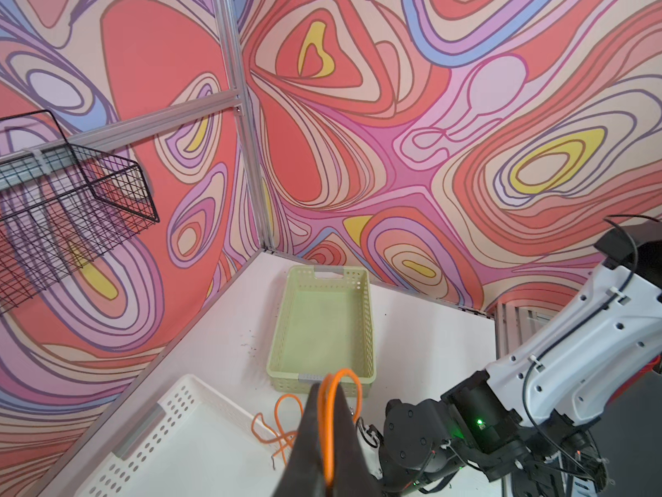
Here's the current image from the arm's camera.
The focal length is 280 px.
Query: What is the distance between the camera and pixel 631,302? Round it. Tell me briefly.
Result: Around 27cm.
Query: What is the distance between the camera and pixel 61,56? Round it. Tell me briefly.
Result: Around 41cm.
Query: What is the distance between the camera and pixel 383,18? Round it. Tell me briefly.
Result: Around 51cm.
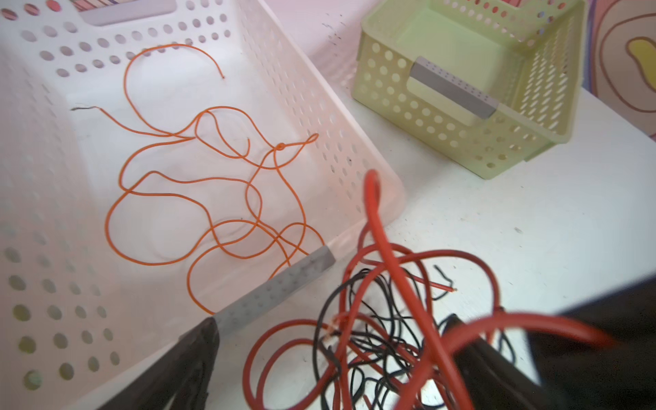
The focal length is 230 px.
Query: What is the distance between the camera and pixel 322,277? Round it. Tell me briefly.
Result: Around 20cm.
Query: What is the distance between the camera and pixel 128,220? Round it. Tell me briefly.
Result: Around 19cm.
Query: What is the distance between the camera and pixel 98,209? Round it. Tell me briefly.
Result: Around 19cm.
